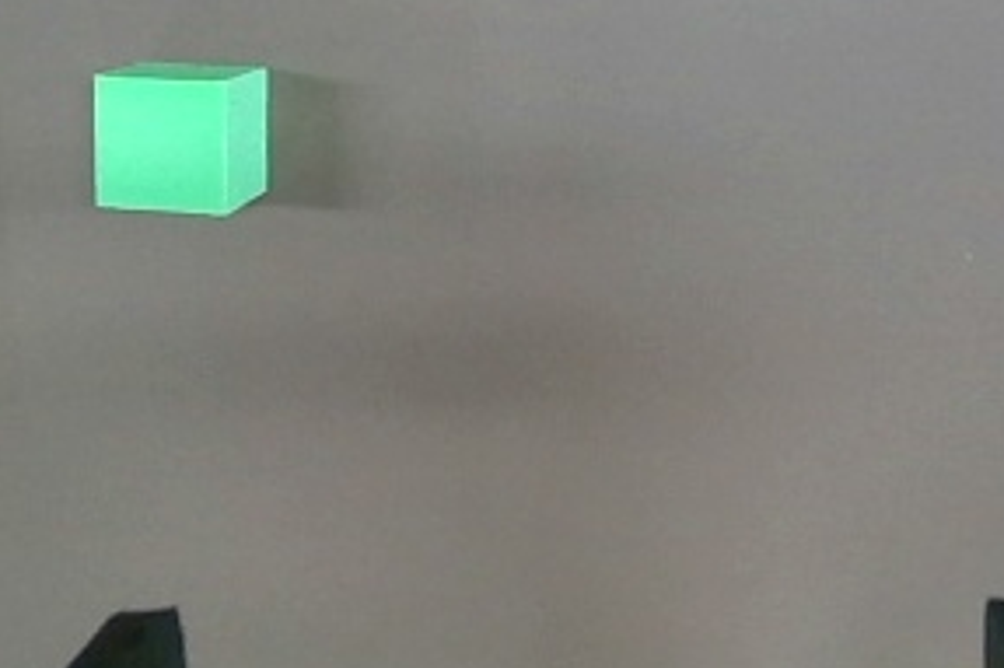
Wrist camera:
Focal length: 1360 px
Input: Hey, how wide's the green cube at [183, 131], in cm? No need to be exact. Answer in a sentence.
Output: For the green cube at [183, 131], the width is 8 centimeters.
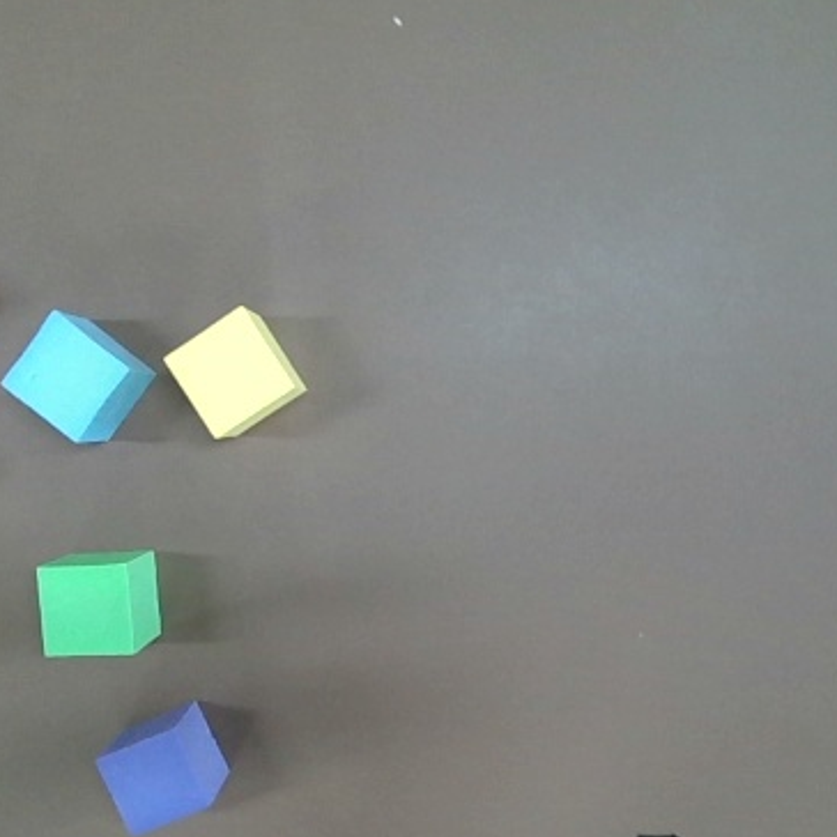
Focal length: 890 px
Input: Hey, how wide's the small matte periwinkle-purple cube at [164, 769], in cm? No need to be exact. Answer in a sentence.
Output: For the small matte periwinkle-purple cube at [164, 769], the width is 8 centimeters.
